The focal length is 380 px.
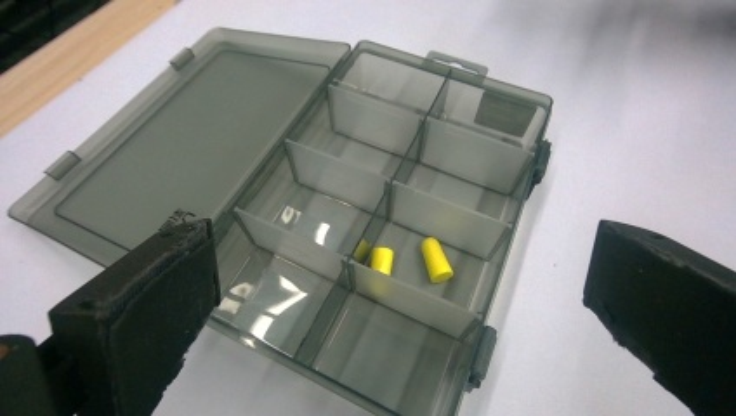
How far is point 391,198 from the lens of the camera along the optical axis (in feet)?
0.674

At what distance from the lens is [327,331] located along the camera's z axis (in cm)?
18.9

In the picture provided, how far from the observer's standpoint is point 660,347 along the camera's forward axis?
0.072 meters

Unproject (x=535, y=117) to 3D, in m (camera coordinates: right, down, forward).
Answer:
(0.105, -0.057, 0.235)

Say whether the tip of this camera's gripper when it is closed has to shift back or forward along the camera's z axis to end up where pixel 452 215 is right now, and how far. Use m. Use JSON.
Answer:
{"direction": "forward", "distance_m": 0.081}

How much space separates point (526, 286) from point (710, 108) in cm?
21.7

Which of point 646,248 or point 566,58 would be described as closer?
point 646,248

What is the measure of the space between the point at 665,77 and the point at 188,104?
14.62 inches

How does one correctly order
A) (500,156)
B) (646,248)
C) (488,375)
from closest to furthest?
(646,248) → (488,375) → (500,156)

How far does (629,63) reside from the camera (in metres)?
0.306

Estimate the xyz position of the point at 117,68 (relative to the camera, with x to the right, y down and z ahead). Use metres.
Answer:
(-0.203, -0.113, 0.302)

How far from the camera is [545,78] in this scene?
297mm

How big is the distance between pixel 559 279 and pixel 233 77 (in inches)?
10.54

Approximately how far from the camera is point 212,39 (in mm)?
309

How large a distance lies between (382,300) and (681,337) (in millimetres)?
140

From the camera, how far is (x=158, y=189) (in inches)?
9.42

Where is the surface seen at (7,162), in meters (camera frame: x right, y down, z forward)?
(-0.245, -0.031, 0.254)

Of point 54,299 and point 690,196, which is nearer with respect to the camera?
point 54,299

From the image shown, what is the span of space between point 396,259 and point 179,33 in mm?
277

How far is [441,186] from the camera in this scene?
0.242 meters

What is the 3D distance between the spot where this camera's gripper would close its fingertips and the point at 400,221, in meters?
0.108

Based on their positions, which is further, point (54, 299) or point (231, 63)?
point (231, 63)

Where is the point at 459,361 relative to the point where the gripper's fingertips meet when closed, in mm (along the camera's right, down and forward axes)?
(36, 69, 74)

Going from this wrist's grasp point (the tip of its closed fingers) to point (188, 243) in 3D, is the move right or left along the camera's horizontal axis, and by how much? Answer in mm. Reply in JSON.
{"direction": "left", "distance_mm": 46}

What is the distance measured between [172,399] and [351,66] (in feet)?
0.721

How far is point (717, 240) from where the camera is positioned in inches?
8.86

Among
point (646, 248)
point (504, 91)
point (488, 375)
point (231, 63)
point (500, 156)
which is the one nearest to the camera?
point (646, 248)
